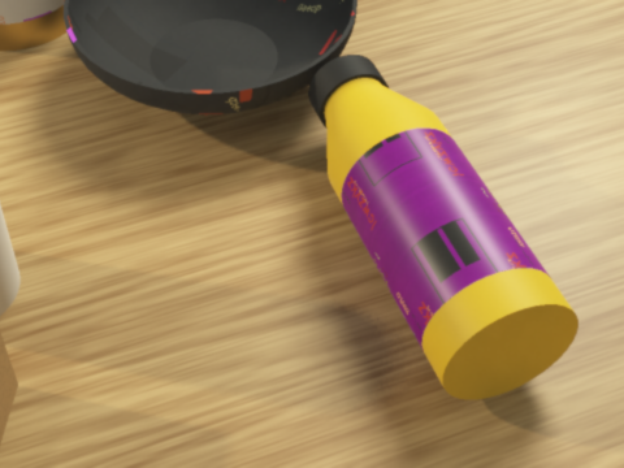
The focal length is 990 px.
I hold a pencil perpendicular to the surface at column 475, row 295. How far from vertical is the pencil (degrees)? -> ~26°.
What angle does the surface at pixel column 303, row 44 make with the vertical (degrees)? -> ~62°.
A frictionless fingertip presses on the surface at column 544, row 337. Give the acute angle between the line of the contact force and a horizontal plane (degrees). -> ~0°.
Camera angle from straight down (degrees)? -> ~42°.
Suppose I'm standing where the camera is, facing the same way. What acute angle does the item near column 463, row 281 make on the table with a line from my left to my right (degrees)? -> ~69°.
